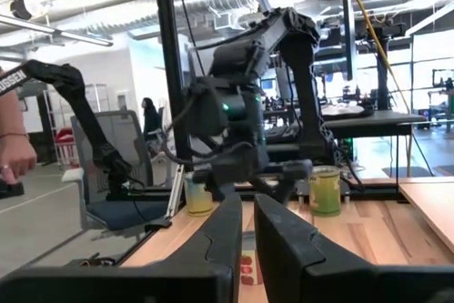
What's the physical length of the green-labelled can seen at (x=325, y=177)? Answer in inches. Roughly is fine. 4
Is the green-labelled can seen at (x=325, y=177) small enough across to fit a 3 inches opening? Yep
